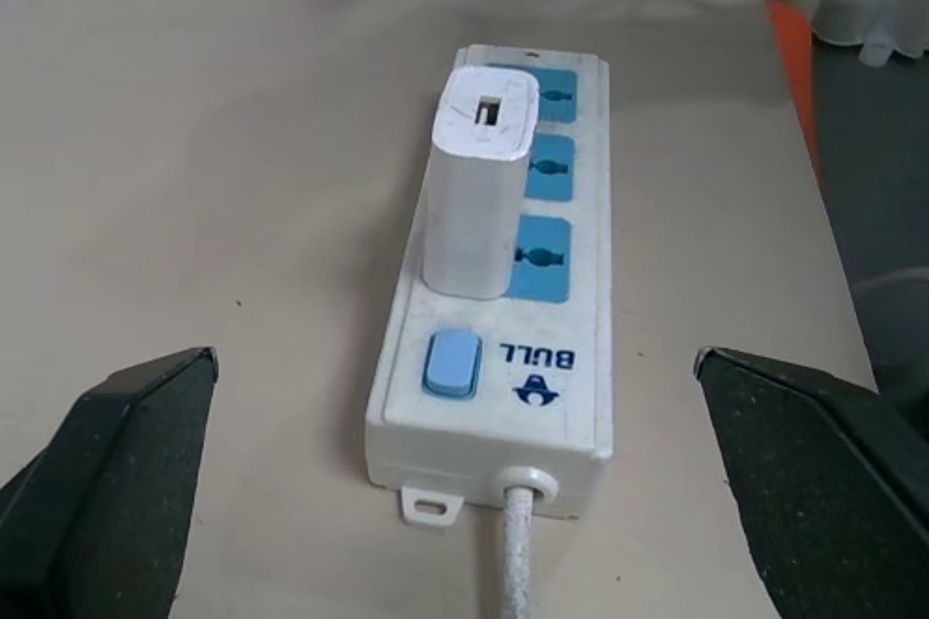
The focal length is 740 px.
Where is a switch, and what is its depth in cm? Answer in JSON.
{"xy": [453, 363], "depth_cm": 18.1}
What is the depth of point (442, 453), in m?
0.182
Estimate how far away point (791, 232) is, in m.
0.272
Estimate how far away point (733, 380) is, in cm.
9.5
